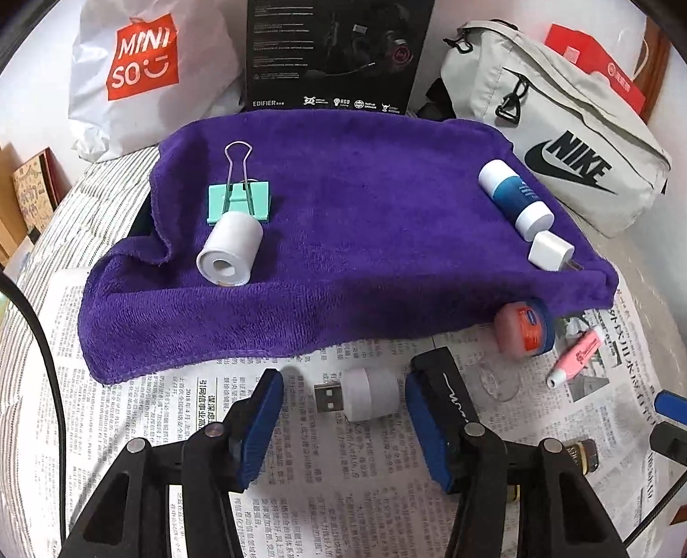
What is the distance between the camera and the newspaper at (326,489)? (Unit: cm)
Roughly 9.3 cm.
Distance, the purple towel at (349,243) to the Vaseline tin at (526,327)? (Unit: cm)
Roughly 11.8 cm.
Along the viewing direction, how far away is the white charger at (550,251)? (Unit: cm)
Roughly 16.4 cm.
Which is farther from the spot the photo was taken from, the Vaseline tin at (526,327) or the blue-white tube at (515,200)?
The blue-white tube.
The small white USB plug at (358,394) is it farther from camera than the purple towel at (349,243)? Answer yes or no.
No.
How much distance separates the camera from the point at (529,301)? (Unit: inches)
Roughly 5.6 in.
